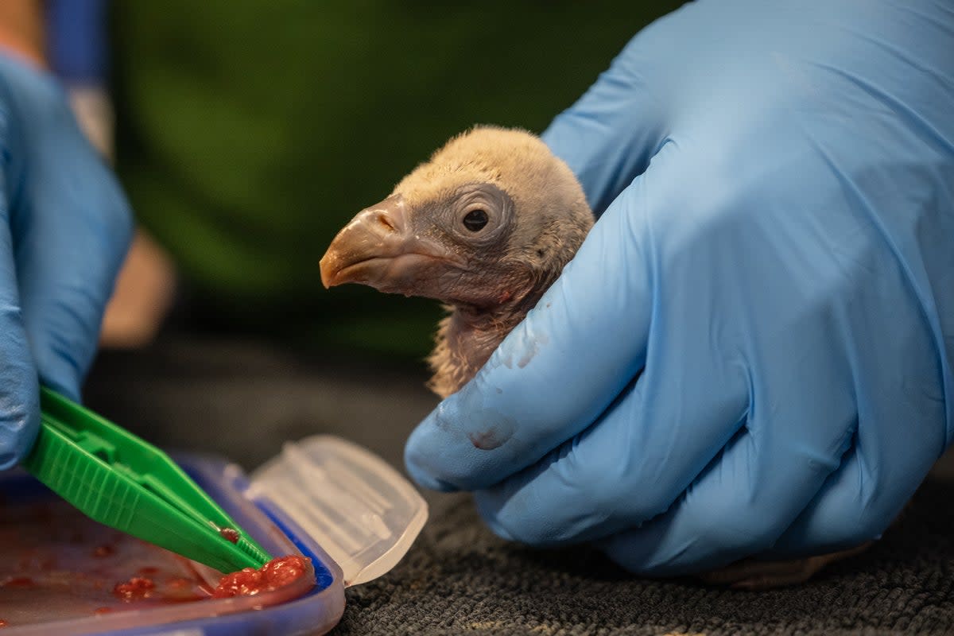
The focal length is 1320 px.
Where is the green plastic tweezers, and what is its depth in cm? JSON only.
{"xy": [133, 486], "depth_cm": 32.6}
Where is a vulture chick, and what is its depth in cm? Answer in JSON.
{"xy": [488, 264], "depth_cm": 35.4}
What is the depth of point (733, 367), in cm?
32.4
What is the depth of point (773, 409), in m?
0.321
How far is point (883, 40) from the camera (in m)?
0.340
